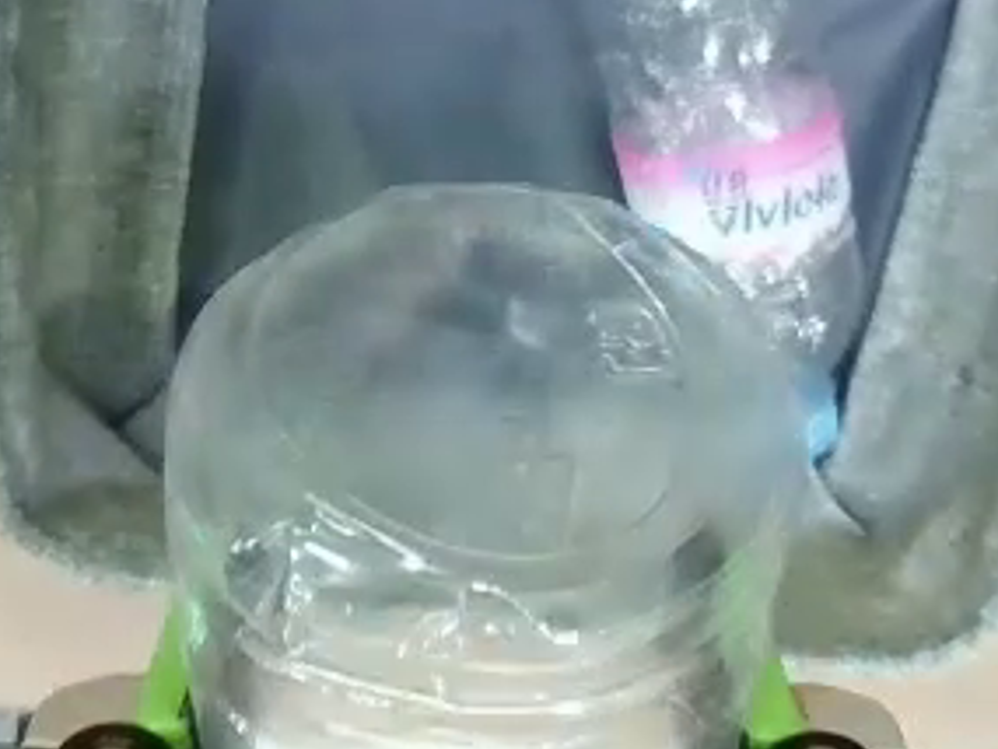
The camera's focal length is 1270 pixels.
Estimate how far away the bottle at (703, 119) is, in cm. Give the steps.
Physical span ≈ 5.7 cm
Endpoints: (615, 135), (835, 96)
Span in the image = √((835 - 615)² + (135 - 96)²) = 223 px
Distance = focal length · physical span / span in the image = 1270 · 5.7 / 223 = 32.5 cm
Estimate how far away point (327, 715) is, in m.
0.10
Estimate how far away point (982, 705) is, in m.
0.44
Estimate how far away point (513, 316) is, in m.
0.11
